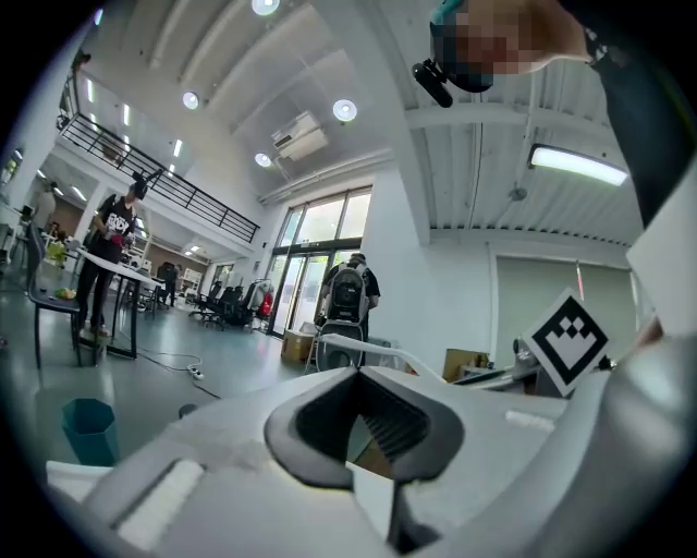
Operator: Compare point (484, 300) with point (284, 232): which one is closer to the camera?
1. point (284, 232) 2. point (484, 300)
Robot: 2.
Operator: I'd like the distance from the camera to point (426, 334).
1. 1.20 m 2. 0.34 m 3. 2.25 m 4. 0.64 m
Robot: 3.
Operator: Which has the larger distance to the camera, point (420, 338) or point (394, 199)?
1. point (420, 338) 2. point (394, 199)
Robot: 2.
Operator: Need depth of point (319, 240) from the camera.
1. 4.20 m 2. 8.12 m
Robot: 1.
